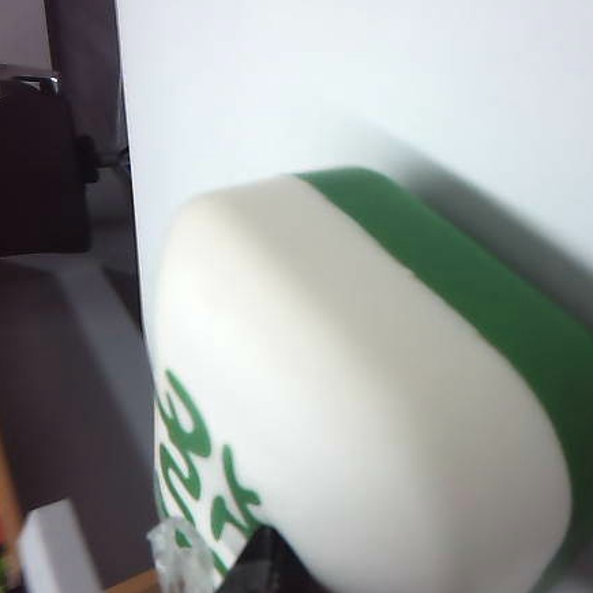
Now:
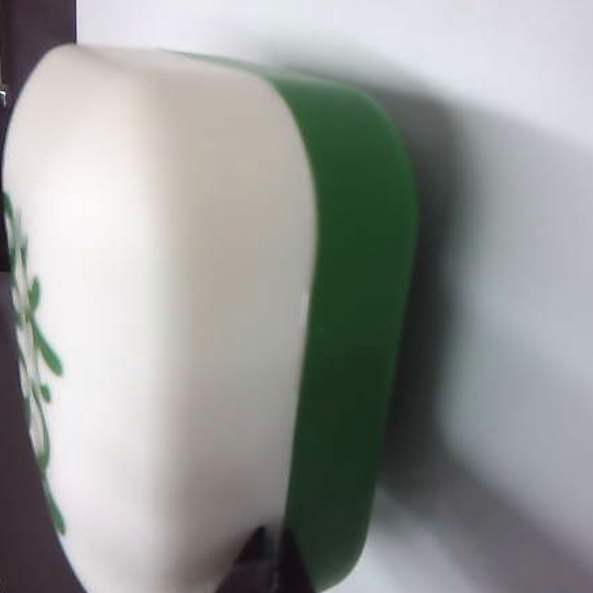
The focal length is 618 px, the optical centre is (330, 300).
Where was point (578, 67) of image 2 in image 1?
out of view
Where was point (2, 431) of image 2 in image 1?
[71, 404]
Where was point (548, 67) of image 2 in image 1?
out of view
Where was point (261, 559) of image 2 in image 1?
on the gripper
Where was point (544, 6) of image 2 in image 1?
out of view
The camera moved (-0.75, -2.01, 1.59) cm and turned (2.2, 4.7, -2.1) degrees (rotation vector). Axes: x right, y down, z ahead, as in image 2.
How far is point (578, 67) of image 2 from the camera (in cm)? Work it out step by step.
Same point in image 1: out of view, so can't triangulate
Estimated depth ≈ 9.1 cm
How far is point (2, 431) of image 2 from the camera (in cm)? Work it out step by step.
Same point in image 1: (71, 404)
Lens distortion: small
Corrected for the turn = (71, 404) rotated by (-2.2, -4.7, 2.1) degrees = (3, 422)
Shift in y = 422 − 431 = -9 px, too small to triangulate
Estimated depth ≈ 177.5 cm
